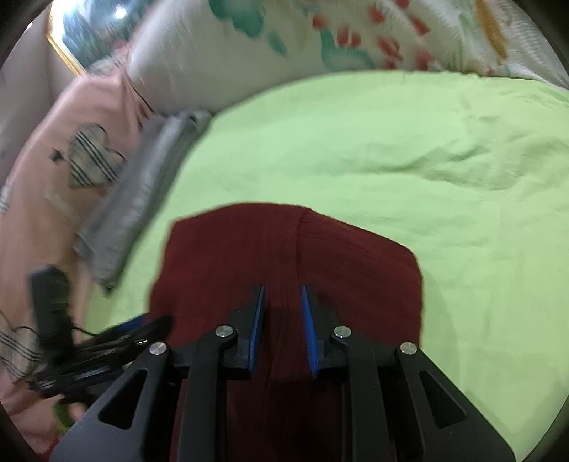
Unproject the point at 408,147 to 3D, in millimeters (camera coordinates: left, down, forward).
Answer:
(-133, -91, 188)

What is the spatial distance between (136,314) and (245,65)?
1.611 feet

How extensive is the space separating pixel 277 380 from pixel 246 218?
130 mm

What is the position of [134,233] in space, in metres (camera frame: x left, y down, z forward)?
(0.312, -0.002, 0.394)

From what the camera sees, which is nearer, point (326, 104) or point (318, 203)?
point (318, 203)

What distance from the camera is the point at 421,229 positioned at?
15.9cm

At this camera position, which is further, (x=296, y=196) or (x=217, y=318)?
(x=296, y=196)

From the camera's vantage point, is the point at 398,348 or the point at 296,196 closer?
the point at 398,348

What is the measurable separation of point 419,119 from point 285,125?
0.628 ft

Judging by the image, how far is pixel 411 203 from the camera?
172 mm

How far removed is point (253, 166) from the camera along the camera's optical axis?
0.297 m

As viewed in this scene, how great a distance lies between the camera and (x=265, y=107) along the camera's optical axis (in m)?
0.351

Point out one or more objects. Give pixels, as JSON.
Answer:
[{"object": "checked heart", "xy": [90, 160]}]

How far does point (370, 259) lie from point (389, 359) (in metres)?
0.085

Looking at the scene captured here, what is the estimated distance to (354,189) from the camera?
20.6 centimetres

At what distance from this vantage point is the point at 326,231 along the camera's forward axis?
15.8cm

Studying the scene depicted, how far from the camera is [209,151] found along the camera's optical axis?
39.0cm

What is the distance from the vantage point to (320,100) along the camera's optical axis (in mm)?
286
